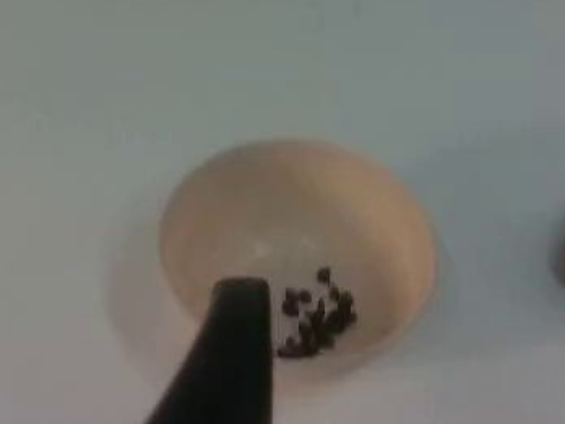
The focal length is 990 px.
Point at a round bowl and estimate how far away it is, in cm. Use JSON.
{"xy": [276, 212], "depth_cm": 57.5}
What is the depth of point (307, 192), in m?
0.569
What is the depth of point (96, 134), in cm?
64.9
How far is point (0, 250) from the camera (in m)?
0.579
